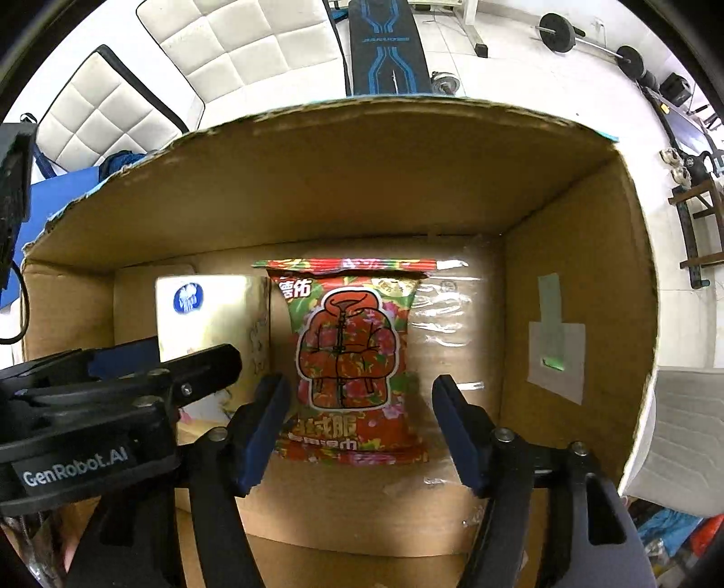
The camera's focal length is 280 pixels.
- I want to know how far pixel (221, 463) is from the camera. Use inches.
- 2.5 in
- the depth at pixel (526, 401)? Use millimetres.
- 119 mm
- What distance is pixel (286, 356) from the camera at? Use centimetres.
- 14.9 cm
